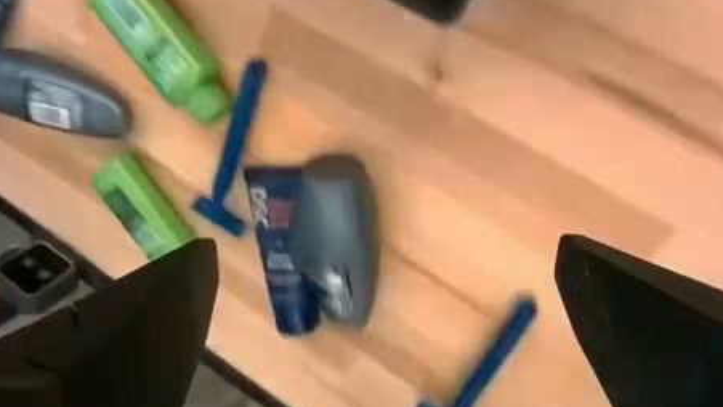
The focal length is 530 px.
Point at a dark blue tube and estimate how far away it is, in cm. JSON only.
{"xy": [273, 181], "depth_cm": 30.5}
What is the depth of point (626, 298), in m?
0.090
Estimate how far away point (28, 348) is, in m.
0.063
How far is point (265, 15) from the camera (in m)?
0.271
